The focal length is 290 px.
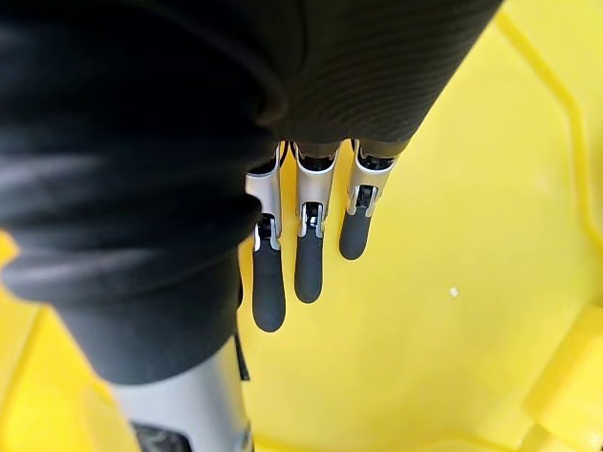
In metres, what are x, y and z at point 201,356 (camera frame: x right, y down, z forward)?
(-0.021, 0.027, 0.059)

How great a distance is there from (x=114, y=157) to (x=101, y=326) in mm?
31

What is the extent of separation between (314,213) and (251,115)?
93 mm

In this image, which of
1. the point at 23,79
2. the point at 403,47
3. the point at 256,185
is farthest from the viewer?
the point at 256,185

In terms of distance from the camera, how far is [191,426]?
0.196ft

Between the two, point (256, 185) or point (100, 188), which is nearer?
point (100, 188)

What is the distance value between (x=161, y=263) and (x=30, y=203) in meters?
0.020

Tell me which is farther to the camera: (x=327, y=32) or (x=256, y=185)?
(x=256, y=185)

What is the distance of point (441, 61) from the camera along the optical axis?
2.34 inches

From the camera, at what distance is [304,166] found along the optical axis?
0.405 feet

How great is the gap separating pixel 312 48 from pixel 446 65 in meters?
0.030

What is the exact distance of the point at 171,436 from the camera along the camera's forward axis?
5.8 centimetres

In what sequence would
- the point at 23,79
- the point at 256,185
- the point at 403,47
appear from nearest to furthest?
the point at 23,79, the point at 403,47, the point at 256,185

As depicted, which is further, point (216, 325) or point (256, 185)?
point (256, 185)

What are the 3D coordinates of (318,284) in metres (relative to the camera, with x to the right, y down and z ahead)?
(0.009, 0.032, 0.157)

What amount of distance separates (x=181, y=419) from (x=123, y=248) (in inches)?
1.53

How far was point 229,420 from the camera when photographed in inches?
2.62

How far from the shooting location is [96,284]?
0.046m

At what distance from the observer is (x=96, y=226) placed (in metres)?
0.045

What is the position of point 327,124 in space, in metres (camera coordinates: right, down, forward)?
(0.006, -0.026, 0.075)

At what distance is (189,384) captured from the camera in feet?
0.192

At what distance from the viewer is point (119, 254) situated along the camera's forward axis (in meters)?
0.047
